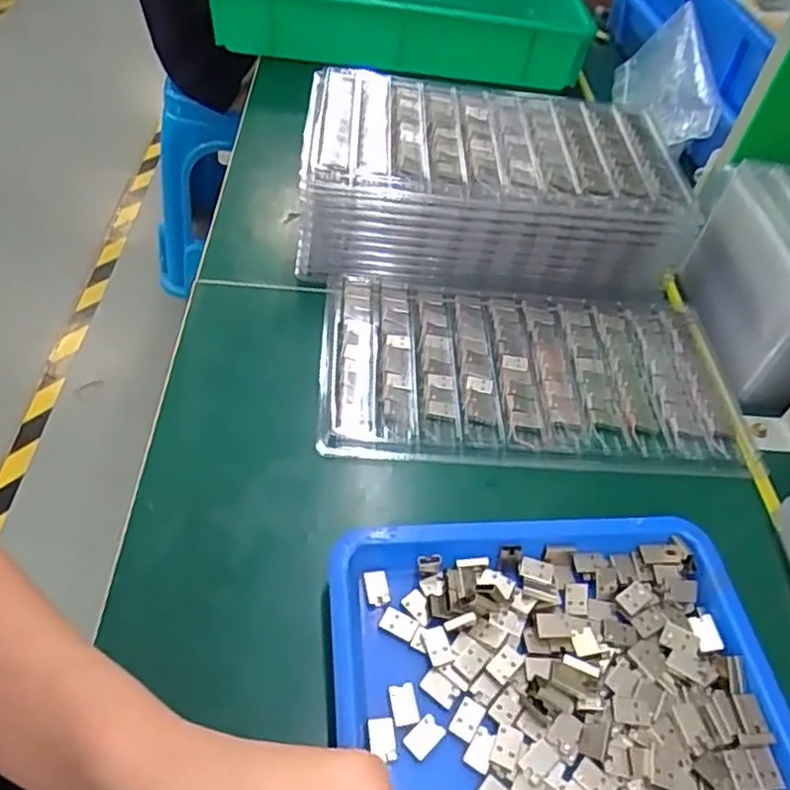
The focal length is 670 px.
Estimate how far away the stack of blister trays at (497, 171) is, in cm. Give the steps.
Edges: (298, 181), (698, 205)
Physical size ≈ 33.1 cm
Size in pixels = √((698 − 298)² + (205 − 181)²) = 401 px
Depth = focal length × physical size / size in pixels = 670 × 33.1 / 401 = 55.3 cm
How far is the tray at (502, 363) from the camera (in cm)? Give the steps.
Edges: (320, 381), (724, 400)
Physical size ≈ 29.0 cm
Size in pixels = √((724 − 320)² + (400 − 381)²) = 404 px
Depth = focal length × physical size / size in pixels = 670 × 29.0 / 404 = 48.1 cm
